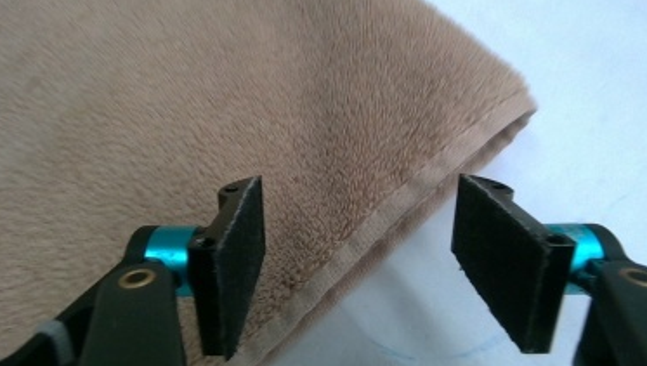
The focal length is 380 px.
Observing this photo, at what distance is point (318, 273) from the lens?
0.09m

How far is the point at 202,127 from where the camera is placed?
12.3cm

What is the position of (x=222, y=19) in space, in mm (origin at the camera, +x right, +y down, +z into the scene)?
(-41, -67, 155)

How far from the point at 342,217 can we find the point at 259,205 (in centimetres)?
2.1

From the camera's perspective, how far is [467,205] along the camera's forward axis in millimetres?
90

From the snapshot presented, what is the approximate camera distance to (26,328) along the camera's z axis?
93mm

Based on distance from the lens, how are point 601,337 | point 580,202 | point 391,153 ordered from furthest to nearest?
point 580,202, point 391,153, point 601,337

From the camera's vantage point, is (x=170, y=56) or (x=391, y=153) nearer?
(x=391, y=153)

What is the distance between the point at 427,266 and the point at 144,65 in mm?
126

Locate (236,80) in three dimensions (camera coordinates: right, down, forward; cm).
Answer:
(-3.1, -3.6, 13.4)

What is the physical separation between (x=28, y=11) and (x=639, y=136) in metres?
0.25

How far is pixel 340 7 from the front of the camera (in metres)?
0.14

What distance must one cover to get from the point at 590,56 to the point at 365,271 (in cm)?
12.8

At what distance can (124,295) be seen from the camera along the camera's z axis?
0.06 m

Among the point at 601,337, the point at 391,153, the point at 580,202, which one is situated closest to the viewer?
the point at 601,337

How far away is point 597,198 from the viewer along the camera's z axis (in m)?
0.13

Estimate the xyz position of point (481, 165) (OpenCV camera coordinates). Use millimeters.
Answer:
(48, -5, 116)

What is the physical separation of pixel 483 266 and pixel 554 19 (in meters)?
0.13

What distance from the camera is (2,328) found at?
0.09m

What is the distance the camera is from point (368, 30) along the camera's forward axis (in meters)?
0.13

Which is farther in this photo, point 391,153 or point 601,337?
point 391,153

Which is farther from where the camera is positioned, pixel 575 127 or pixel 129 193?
pixel 575 127

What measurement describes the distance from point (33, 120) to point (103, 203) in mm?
51
